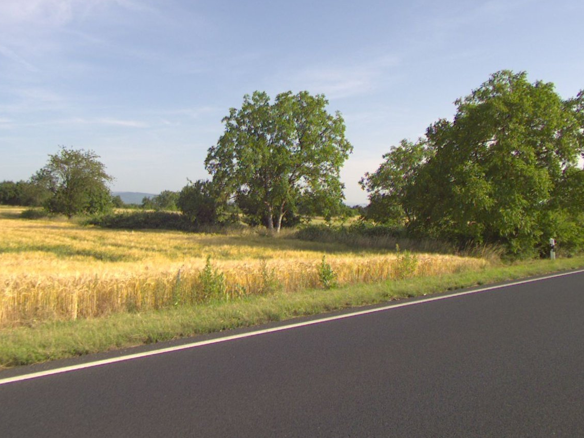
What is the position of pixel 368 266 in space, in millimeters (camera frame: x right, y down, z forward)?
(2234, 1378, 15906)

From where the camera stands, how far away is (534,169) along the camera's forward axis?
83.4 ft

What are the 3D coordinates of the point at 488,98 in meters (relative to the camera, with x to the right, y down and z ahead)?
(8.99, -5.40, 25.61)

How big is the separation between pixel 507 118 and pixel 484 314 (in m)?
20.0

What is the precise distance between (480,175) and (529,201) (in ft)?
8.23

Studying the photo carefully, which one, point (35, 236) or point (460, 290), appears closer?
point (460, 290)

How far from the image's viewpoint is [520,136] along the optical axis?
24934 millimetres

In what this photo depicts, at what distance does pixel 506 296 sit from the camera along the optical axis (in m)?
11.2

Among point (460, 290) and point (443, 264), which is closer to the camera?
point (460, 290)

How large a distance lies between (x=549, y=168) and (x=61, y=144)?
50.8 m

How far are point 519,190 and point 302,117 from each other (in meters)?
20.5

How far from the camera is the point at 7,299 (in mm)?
8122

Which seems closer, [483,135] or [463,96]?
[483,135]

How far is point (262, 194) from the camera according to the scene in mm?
38111

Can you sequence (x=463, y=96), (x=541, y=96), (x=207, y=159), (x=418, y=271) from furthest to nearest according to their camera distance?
(x=207, y=159)
(x=463, y=96)
(x=541, y=96)
(x=418, y=271)

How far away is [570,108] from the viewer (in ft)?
92.8

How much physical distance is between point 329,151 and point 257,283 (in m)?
25.3

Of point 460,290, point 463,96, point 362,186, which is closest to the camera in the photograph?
point 460,290

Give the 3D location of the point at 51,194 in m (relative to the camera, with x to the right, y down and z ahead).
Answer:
(-28.71, -2.86, 57.48)

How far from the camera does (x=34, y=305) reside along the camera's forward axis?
8.41 metres

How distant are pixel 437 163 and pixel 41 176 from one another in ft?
152

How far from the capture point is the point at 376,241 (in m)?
31.2

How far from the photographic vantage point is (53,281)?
9095 millimetres
